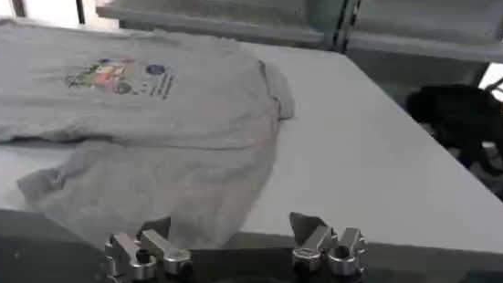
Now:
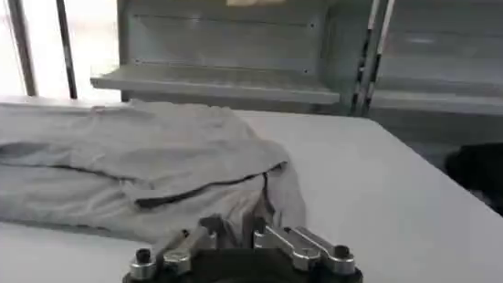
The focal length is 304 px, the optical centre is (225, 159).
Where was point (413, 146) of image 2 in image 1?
[383, 85]
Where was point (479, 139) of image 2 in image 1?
[439, 81]
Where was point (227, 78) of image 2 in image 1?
[223, 14]
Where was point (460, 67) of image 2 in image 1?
[432, 13]
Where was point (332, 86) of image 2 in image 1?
[318, 25]
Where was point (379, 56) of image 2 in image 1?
out of view
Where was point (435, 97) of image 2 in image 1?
[405, 40]
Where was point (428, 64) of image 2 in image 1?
[405, 9]
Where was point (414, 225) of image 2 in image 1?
[355, 113]
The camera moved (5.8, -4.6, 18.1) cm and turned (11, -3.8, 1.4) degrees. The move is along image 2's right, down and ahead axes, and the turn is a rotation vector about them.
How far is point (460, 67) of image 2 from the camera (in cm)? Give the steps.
Same point in image 1: (432, 13)
Lens distortion: small
Without the rotation = (432, 13) rotated by (-11, 3.8, -1.4) degrees = (443, 70)
Shift in x = 443 - 460 = -17 px
Pixels from centre = 443 - 225 = 218 px
Depth = (focal length · move right - pixels from centre · move ahead) / shift = (304 · 5.8 - 218 · 18.1) / (-17) = (1763.2 - 3945.8) / (-17) = -2182.6 / (-17) = 128.4 cm
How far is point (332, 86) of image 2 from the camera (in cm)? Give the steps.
Same point in image 1: (318, 25)
Lens distortion: small
Without the rotation = (318, 25) rotated by (-11, 3.8, -1.4) degrees = (331, 86)
Shift in x = 331 - 332 = -1 px, too small to triangulate
Estimated depth ≈ 117.6 cm
